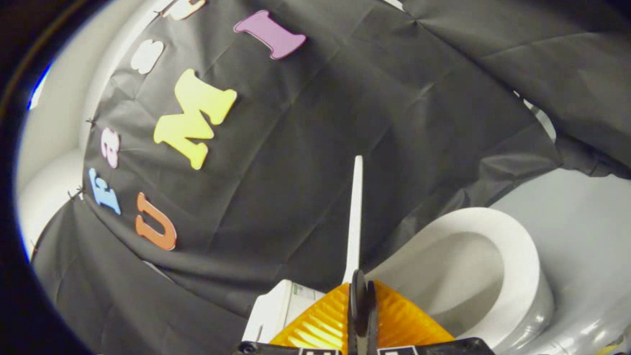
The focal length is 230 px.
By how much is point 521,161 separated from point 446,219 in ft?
2.196

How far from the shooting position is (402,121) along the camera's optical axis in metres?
0.898

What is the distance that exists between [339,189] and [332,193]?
3.6 centimetres

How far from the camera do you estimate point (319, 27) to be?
754mm

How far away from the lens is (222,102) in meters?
0.863

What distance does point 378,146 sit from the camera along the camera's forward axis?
3.090 ft

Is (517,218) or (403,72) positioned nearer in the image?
(517,218)

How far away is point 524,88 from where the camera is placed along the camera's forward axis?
45.5 centimetres

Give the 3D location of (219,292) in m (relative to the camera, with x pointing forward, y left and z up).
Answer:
(1.178, 0.640, -0.781)

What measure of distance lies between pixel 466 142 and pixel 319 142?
636 mm

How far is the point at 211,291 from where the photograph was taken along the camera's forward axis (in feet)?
3.846

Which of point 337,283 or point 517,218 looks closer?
point 517,218

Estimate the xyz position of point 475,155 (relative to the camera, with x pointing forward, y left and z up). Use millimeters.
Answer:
(845, -694, 128)

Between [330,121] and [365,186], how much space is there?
354 millimetres

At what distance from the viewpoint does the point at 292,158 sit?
37.25 inches

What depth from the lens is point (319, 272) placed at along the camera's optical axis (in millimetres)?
1140

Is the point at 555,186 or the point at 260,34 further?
the point at 260,34

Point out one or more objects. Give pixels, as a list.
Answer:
- white toilet seat (514, 254)
- white toilet lid (354, 218)
- open bowl (457, 275)
- pale grey floor (615, 240)
- white wall (62, 109)
